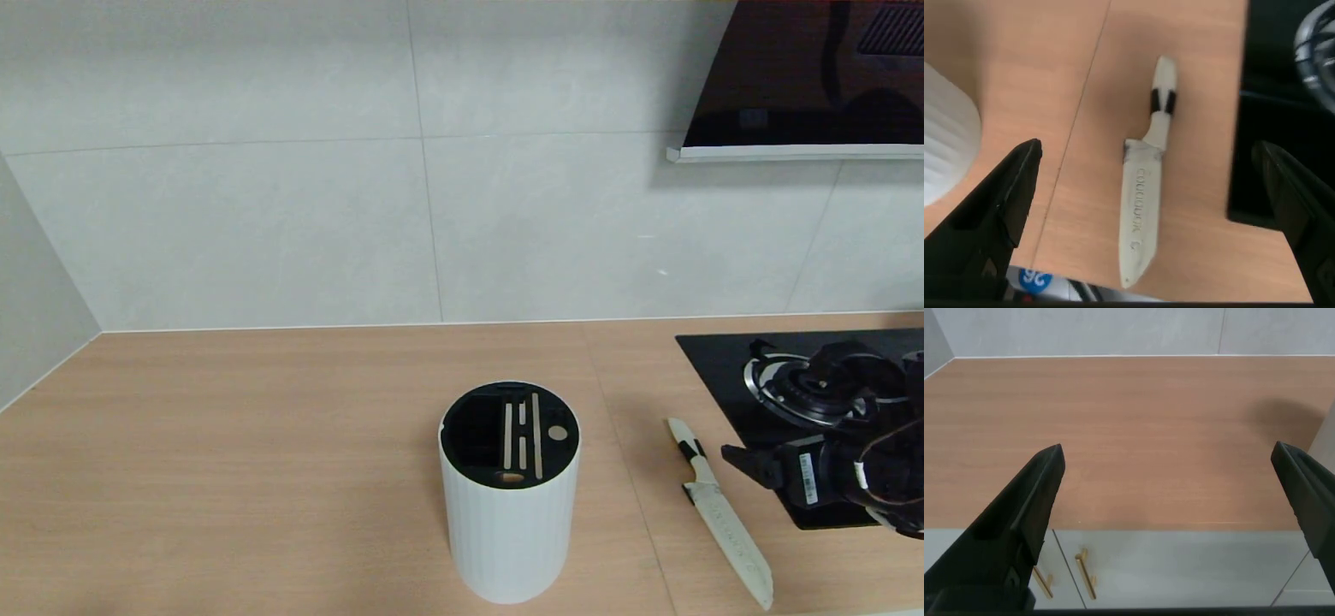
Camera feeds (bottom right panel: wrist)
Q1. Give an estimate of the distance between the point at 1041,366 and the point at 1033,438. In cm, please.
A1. 34.8 centimetres

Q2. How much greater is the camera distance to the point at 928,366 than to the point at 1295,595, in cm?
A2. 21.5 centimetres

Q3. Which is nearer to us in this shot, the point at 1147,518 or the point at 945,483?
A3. the point at 1147,518

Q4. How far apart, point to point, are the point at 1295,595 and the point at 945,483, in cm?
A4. 67.4 centimetres

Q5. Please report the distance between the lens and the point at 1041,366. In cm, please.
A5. 77.8 centimetres

